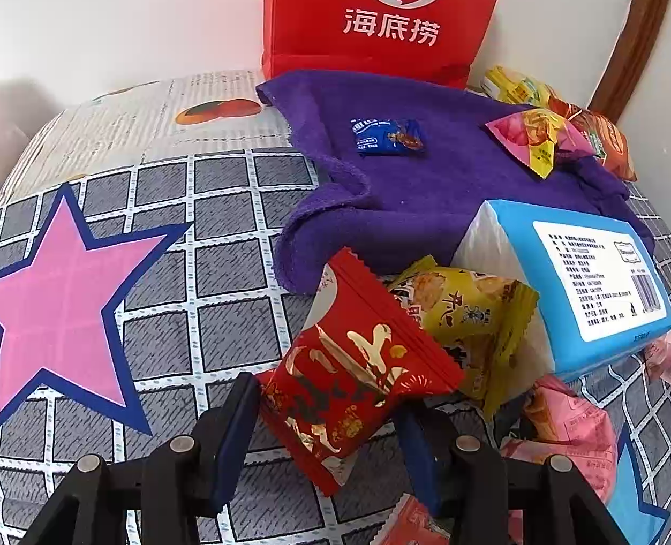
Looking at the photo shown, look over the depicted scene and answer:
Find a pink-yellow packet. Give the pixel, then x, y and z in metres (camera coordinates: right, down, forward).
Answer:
(533, 137), at (0.194, -0.136, 0.261)

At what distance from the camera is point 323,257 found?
15.7 centimetres

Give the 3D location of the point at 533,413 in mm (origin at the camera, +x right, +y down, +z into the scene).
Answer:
(83, 57, 110)

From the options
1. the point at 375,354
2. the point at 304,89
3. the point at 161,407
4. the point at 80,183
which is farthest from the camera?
the point at 304,89

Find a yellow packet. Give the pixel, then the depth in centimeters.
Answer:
(474, 322), 11.0 centimeters

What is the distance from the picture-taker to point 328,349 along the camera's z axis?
0.097m

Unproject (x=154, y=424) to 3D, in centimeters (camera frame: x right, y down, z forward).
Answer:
(-7.8, 6.5, 11.5)

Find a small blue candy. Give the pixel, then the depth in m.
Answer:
[386, 137], 0.236 m

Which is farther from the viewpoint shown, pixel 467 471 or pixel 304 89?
pixel 304 89

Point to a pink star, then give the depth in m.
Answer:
[57, 305], 0.137 m

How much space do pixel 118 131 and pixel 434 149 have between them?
291mm

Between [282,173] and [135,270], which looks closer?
[135,270]

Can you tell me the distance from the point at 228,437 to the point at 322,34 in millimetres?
315

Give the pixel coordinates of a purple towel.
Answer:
(415, 182)

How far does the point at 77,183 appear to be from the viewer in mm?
183

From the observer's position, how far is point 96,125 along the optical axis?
24.8 cm

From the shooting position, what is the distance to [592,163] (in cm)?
27.8

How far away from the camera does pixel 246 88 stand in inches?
12.17

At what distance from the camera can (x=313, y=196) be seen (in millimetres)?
149

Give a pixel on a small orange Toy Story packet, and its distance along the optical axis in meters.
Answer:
(405, 541), 0.094 meters

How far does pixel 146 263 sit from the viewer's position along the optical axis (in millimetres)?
162

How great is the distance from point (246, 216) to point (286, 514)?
6.27 inches

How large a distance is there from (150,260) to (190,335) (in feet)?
0.179
